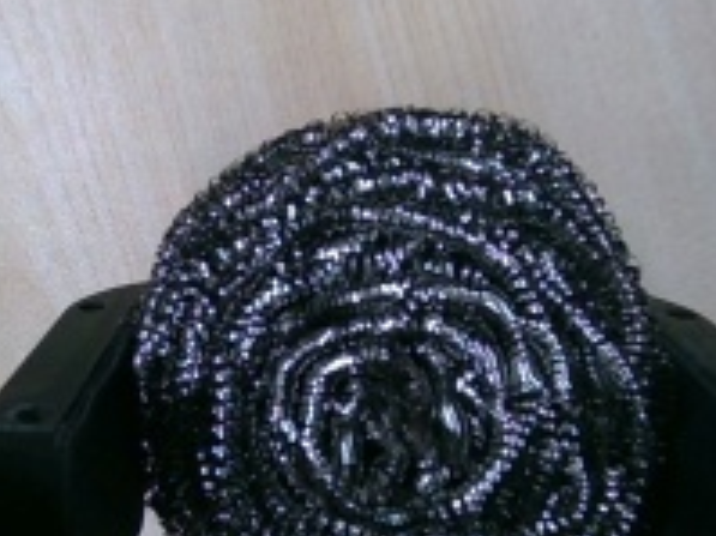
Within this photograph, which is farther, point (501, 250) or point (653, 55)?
point (653, 55)

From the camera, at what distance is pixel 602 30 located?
13.3 centimetres

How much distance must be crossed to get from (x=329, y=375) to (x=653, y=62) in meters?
0.094

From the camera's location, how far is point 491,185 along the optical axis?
0.066m

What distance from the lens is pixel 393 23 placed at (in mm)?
134

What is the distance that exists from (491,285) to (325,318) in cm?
1.4

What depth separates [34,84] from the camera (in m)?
0.134

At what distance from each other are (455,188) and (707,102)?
3.34 inches

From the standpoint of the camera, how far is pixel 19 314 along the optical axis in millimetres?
132

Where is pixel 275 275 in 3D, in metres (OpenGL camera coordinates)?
(-0.007, -0.001, -0.066)

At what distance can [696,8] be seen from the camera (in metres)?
0.133

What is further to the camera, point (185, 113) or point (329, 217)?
point (185, 113)

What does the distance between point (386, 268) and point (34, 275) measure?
0.090m

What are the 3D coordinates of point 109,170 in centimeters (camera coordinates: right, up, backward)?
(-4.3, 1.7, -13.3)

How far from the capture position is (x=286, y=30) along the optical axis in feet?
0.441

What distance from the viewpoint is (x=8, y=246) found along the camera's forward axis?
133mm

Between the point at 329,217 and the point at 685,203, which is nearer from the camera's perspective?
the point at 329,217

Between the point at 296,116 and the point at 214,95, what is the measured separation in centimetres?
1.5

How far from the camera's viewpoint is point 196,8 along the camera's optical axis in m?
0.135

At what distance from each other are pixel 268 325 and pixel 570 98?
0.085 metres

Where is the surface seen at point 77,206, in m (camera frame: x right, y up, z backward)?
(-0.049, 0.011, -0.133)
